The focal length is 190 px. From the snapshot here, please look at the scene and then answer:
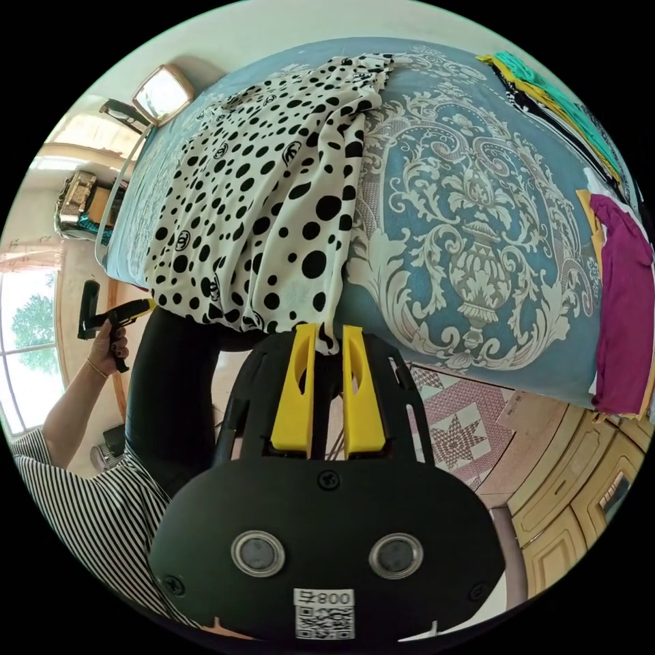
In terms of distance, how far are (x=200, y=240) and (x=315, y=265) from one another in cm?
29.6

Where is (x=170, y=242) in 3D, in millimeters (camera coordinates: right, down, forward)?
(-422, -240, 371)

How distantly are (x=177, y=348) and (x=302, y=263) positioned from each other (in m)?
0.349

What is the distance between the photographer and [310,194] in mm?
265

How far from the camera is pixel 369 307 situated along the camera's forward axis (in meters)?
0.259

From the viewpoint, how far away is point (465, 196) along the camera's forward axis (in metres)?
0.204

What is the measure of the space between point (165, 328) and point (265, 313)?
11.27 inches

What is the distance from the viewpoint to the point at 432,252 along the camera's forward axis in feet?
0.749

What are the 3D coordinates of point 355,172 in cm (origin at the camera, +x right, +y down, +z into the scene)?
(4.3, -25.7, 24.3)

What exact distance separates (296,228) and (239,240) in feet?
0.372

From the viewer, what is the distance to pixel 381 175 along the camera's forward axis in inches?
9.36

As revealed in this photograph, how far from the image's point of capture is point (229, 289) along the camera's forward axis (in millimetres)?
317

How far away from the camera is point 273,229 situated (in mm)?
272

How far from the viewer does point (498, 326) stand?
206 mm

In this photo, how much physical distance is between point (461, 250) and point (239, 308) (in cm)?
38.0

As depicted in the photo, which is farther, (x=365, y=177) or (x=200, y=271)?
(x=200, y=271)

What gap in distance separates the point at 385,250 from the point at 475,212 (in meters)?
0.163

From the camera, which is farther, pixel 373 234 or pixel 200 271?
pixel 200 271

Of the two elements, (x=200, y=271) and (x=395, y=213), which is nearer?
(x=395, y=213)

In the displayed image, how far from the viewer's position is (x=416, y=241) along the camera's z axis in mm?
233

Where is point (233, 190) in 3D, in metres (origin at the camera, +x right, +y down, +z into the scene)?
(-0.207, -0.312, 0.319)
